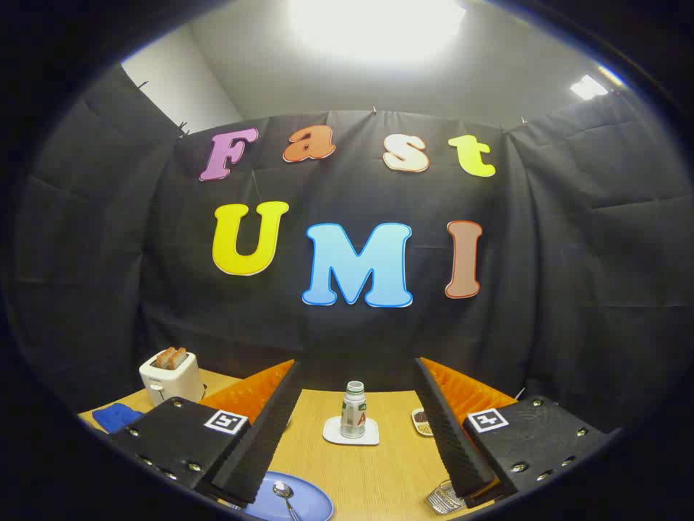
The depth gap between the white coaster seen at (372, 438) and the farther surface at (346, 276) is 32 cm.
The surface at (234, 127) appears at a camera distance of 85 cm.
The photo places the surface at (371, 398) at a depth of 66 cm.
